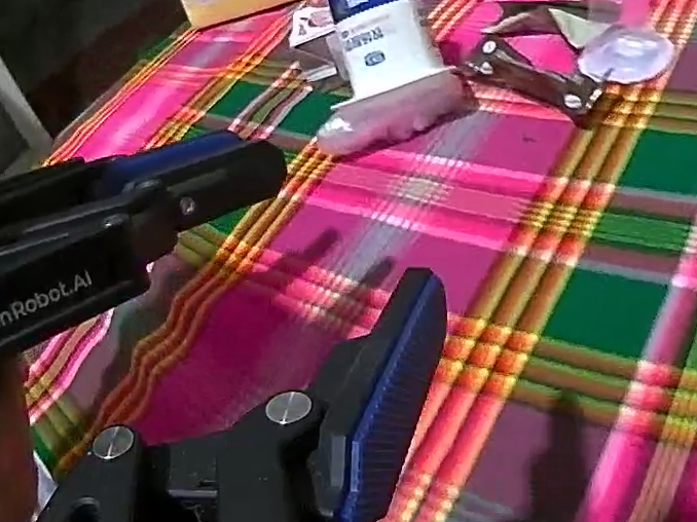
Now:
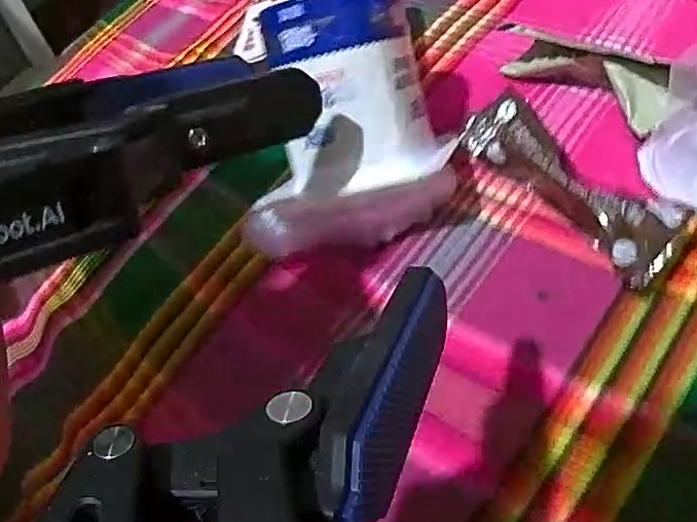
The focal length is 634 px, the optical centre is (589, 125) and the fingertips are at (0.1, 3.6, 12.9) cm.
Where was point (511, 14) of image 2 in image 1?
out of view
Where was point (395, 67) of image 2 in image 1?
[419, 14]
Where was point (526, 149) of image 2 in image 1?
[506, 61]
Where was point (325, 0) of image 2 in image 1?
out of view
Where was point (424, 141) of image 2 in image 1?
[439, 61]
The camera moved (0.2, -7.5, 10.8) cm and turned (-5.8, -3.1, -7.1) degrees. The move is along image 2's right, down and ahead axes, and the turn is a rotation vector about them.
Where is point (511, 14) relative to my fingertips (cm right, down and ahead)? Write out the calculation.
Match in image 1: out of view, so can't triangulate
Depth ~ 28.4 cm
Right of the camera = (x - centre x) * depth / focal length = (511 - 589) * 28.4 / 634 = -3.5 cm
Down from the camera = (y - centre y) * depth / focal length = (14 - 125) * 28.4 / 634 = -5.0 cm
From the fingertips = (right, down, depth) - fingertips = (-3.5, -5.0, 28.4) - (0.1, 3.6, 12.9) = (-3.6, -8.6, 15.5) cm
Would closing now pinch that exact spot? no
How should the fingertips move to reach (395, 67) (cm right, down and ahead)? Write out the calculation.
Match in image 1: (419, 14)
Lens distortion: small
With the camera's turn undone = (419, 14) rotated by (5.8, 3.1, 7.1) degrees = (471, -70)
Parallax in y = -70 - 67 = -137 px
Pixels from centre = -70 - 125 = -195 px
Depth = (focal length * move down - pixels from centre * move ahead) / parallax = (634 * (-7.5) - (-195) * 10.8) / (-137) = (-4755 - (-2106)) / (-137) = -2649 / (-137) = 19.3 cm
Right of the camera ~ -6.1 cm
Down from the camera ~ -1.8 cm
From the fingertips = (right, down, depth) - fingertips = (-6.1, -1.8, 19.3) - (0.1, 3.6, 12.9) = (-6.2, -5.4, 6.4) cm
Would closing now pinch that exact spot? no
